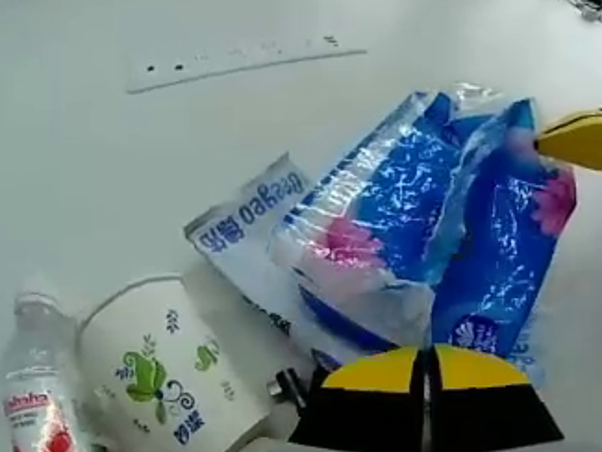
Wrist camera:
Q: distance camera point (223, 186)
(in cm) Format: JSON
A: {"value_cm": 29.7}
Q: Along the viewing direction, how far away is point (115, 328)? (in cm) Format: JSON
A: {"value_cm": 15.8}
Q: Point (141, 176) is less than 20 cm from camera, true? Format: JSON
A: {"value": false}
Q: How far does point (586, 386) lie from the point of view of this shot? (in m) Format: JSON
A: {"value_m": 0.198}
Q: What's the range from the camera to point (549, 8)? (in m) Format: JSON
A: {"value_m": 0.799}
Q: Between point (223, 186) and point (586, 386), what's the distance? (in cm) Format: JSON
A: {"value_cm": 30.0}
